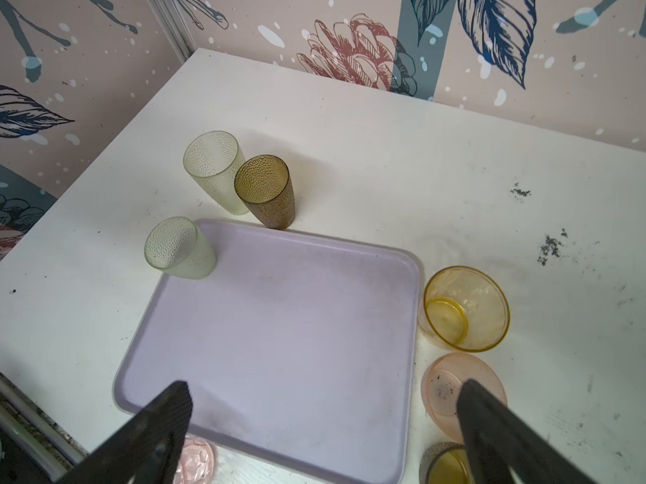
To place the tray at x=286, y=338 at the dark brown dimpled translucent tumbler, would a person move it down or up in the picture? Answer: up
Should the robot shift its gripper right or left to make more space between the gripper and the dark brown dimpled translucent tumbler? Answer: right
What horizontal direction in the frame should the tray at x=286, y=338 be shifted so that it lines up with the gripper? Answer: right
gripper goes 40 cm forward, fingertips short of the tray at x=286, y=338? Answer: No
